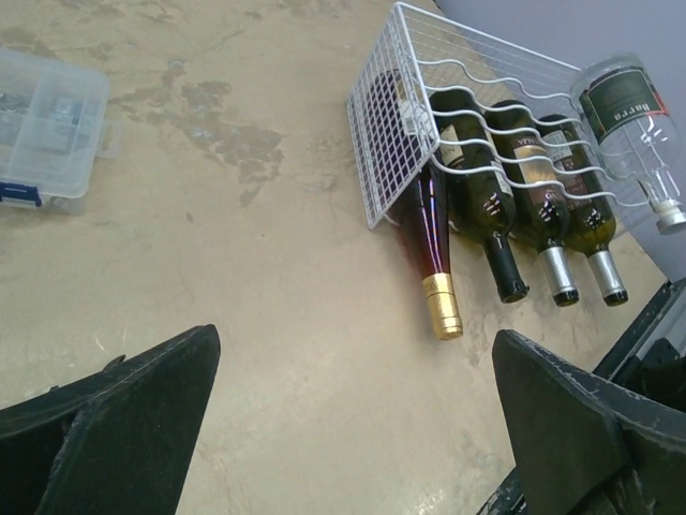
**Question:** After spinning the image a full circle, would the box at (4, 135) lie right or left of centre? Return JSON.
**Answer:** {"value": "left"}

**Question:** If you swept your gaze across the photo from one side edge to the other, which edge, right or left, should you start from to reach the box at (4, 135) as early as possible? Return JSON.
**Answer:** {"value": "left"}

